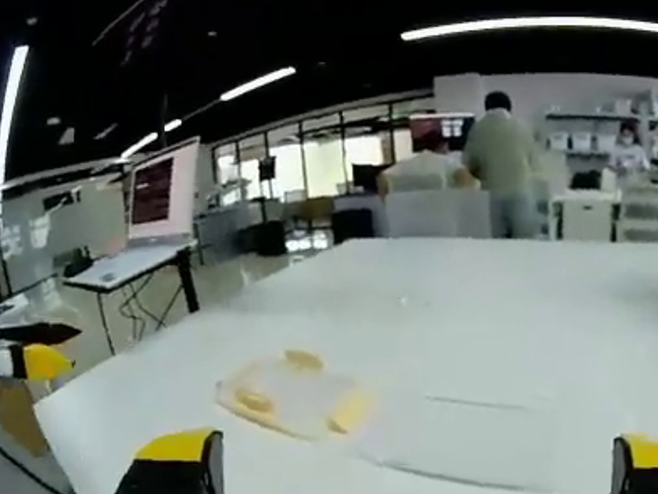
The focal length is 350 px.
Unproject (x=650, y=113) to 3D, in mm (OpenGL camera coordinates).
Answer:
(4768, 2336, -3566)

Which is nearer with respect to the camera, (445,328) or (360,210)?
(445,328)

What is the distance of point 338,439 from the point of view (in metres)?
0.31

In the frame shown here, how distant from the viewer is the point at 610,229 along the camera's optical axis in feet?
7.30

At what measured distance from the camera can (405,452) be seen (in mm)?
277

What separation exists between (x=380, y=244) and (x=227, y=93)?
520.1cm

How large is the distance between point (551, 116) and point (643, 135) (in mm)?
1565

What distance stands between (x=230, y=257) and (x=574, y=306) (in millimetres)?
5271

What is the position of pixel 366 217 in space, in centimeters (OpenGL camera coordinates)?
(52.4, 41.4, -499.0)

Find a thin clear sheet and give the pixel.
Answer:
[477,437]

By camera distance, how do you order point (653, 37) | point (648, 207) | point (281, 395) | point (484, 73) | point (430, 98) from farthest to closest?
point (430, 98)
point (484, 73)
point (653, 37)
point (648, 207)
point (281, 395)

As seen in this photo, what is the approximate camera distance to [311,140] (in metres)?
6.16

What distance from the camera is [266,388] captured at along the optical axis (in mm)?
415

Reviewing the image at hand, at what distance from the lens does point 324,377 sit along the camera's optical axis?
429 millimetres

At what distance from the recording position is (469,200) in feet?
4.64

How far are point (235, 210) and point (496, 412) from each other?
5.46m

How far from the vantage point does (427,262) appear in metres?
0.91

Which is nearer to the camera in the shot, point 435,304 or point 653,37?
point 435,304
